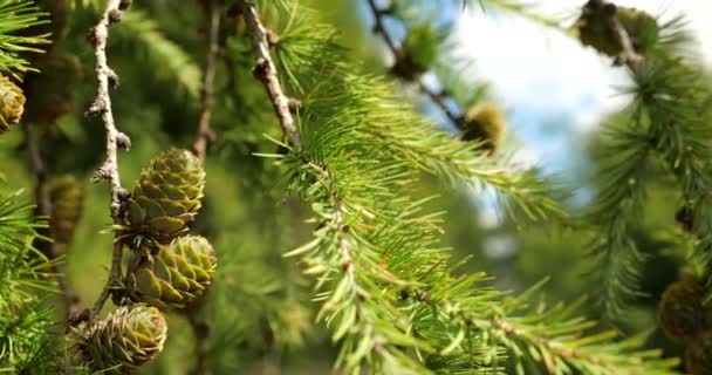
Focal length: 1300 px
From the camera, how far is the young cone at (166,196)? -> 15.3 inches
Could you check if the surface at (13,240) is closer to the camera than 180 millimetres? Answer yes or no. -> No
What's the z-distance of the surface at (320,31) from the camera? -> 19.4 inches
